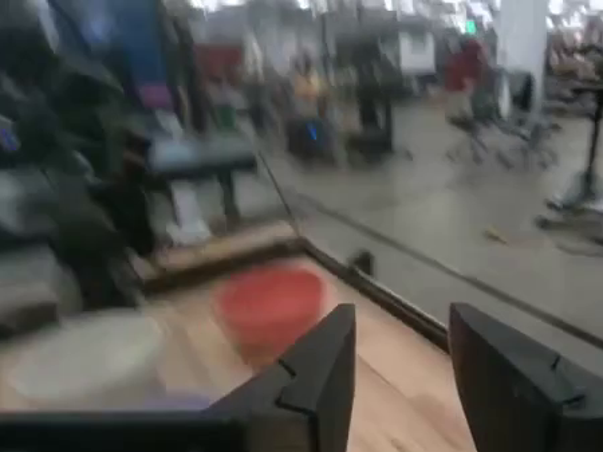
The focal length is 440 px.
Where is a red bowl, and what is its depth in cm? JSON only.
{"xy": [271, 297], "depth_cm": 66.9}
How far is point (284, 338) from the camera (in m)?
0.569
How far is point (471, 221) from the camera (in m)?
3.395
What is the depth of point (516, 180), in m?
4.403
